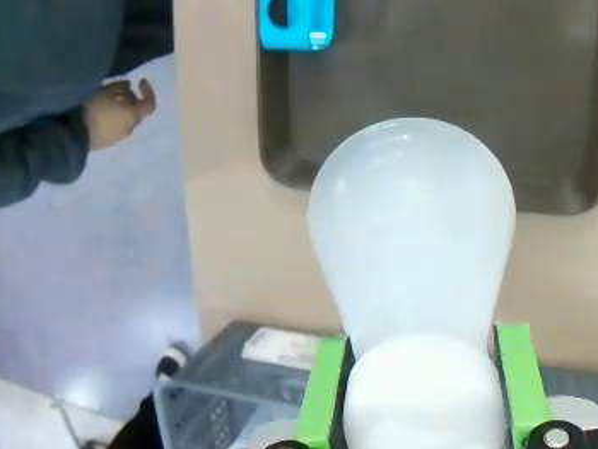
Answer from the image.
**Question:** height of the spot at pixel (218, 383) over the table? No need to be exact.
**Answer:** roughly 117 mm

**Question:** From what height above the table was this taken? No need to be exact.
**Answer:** roughly 499 mm

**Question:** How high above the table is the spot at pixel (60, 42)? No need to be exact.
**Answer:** roughly 56 mm

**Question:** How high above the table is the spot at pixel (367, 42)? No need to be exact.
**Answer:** roughly 0 mm

